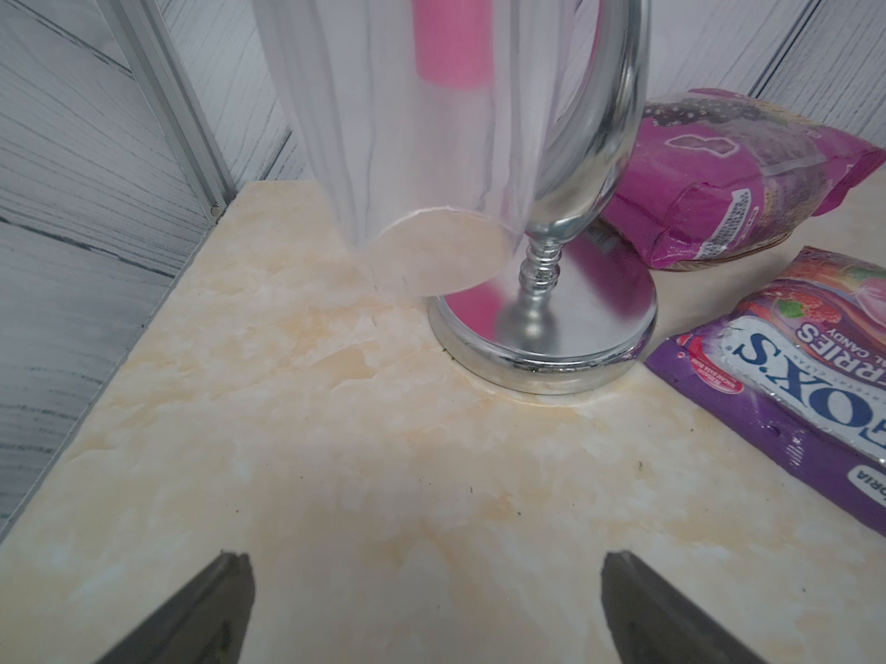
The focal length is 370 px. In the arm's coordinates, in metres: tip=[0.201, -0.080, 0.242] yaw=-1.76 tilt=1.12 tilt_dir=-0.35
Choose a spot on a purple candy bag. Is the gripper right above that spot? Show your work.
Purple candy bag: at (818, 390)
Spot straight below the gripper: (343, 587)
Error right in the picture ≈ 0.207 m
Error up in the picture ≈ 0.074 m
Picture right, in the arm's axes = (cos(yaw), sin(yaw)) = (cos(-1.76), sin(-1.76)) = (-0.188, -0.982)
Picture up, in the arm's axes = (-sin(yaw), cos(yaw)) = (0.982, -0.188)
Move = error right × picture right + error up × picture up = 0.207 × (-0.188, -0.982) + 0.074 × (0.982, -0.188) = (0.034, -0.217) m
New position = tip + move = (0.201, -0.080) + (0.034, -0.217) = (0.235, -0.297) m
Distance to move = √(0.034² + (-0.217)²) = 0.220 m
Lined up (within 0.02 m)? 0.220 ≥ 0.02, so no
